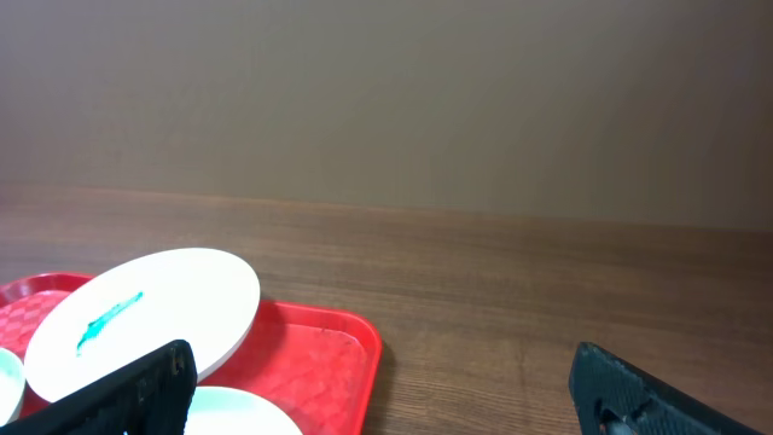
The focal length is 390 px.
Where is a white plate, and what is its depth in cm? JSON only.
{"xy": [145, 315], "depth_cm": 37.1}
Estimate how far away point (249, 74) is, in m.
0.573
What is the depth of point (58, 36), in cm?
59.7
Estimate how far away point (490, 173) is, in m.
0.577
